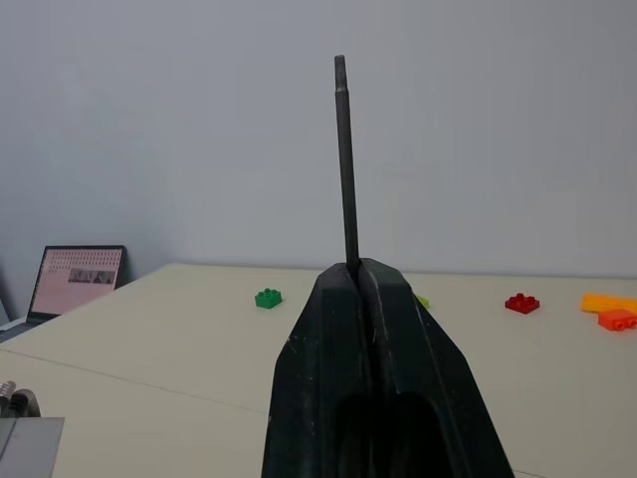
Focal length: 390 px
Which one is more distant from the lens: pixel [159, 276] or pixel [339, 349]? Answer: Pixel [159, 276] is the more distant one.
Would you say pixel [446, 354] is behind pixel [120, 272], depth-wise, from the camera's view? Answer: No.
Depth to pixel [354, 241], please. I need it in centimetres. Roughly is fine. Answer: The camera is 10 cm from pixel [354, 241].
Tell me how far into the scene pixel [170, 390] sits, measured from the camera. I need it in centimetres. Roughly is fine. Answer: Depth: 48 cm.
